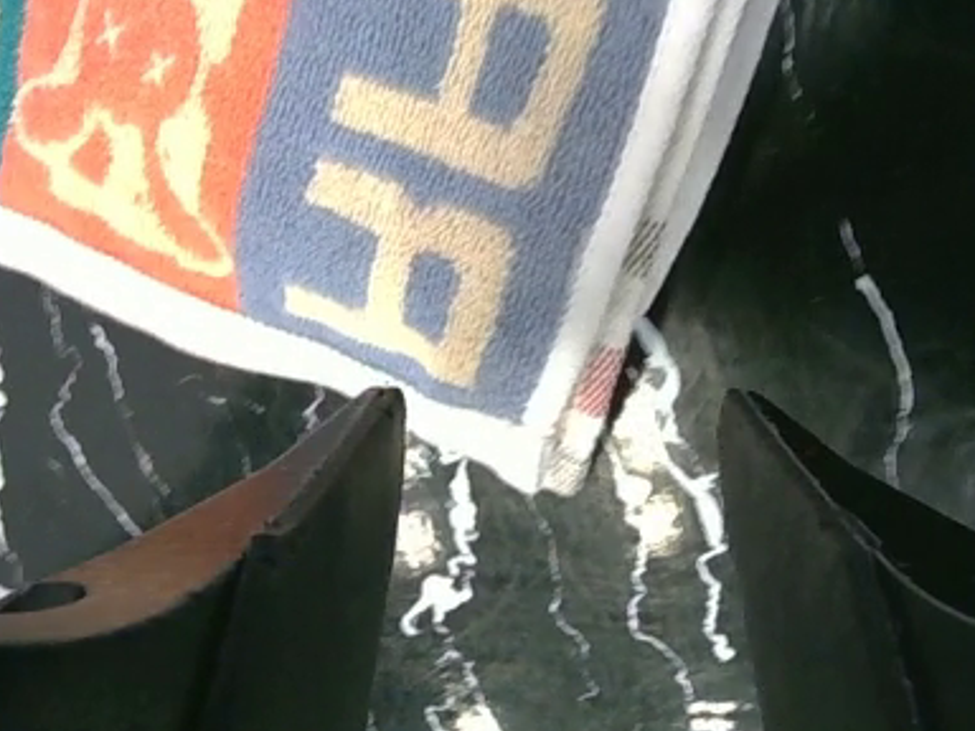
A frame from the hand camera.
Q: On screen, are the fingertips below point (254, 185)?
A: yep
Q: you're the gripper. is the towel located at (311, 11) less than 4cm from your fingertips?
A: nope
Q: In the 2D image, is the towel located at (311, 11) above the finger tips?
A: yep
